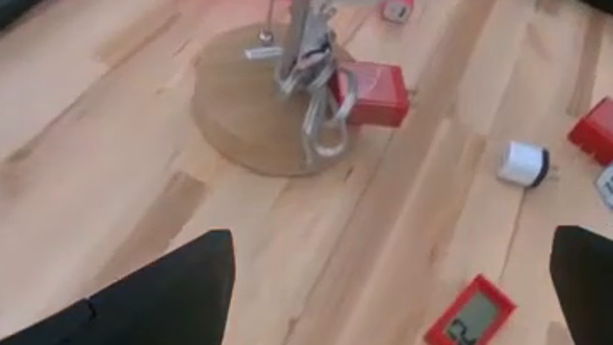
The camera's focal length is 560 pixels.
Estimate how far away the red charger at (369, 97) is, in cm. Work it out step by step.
Physical size ≈ 4.8 cm
Edges: (368, 124), (372, 64)
Size in pixels = √((372 - 368)² + (124 - 64)²) = 60 px
Depth = focal length · physical size / size in pixels = 560 · 4.8 / 60 = 44.8 cm
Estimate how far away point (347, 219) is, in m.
0.422
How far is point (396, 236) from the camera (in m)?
0.422
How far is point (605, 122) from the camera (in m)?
0.519
